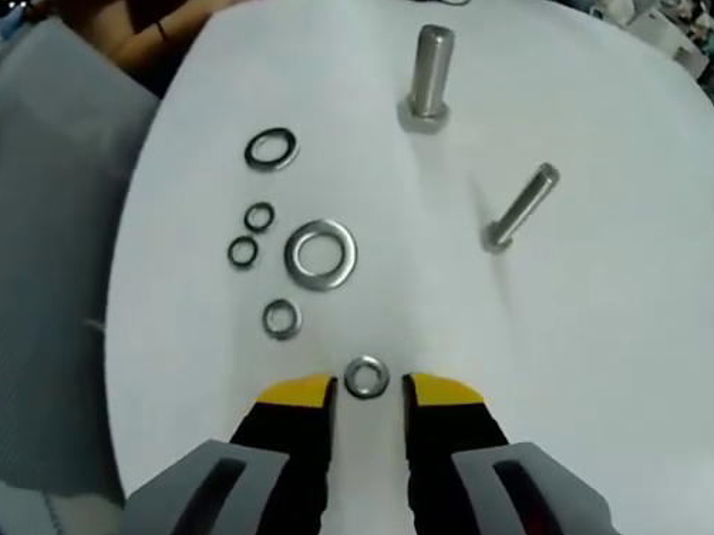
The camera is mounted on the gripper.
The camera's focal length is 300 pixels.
**Question:** What's the grasp width for the lone washer?
**Answer:** 19 millimeters, roughly.

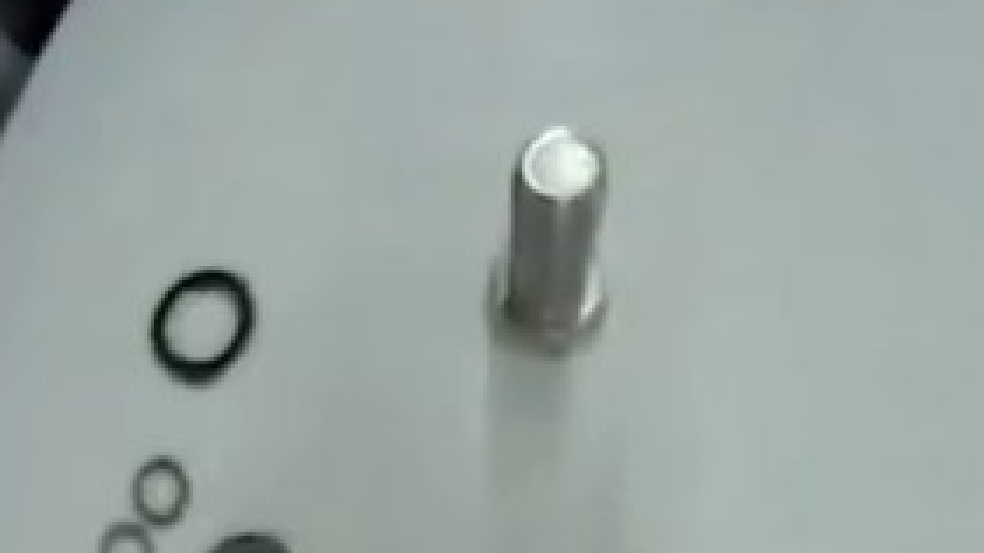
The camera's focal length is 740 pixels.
**Question:** What's the grasp width for the large bolt?
**Answer:** 19 millimeters, roughly.

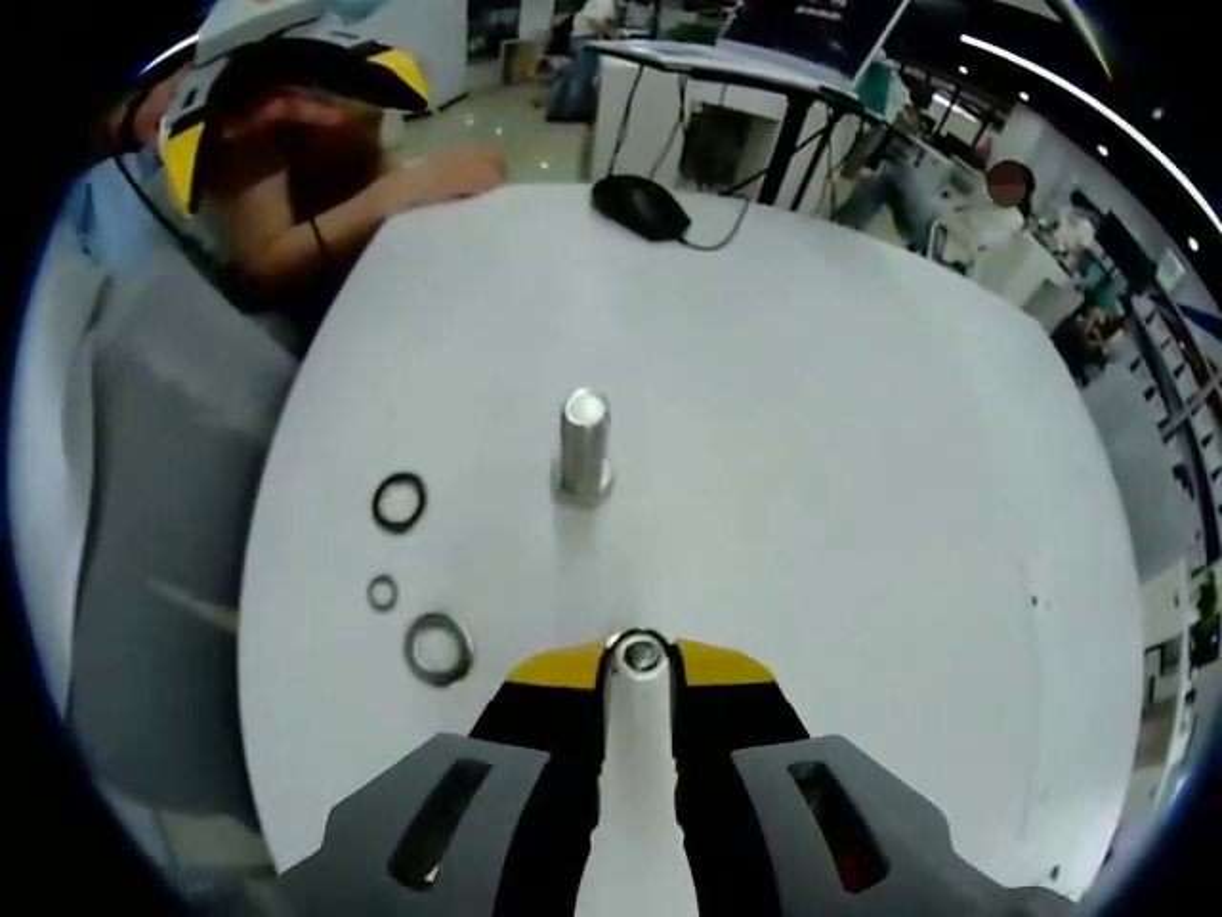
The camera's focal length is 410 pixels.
**Question:** What's the grasp width for the large upright bolt seen at <585, 444>?
**Answer:** 20 millimeters, roughly.

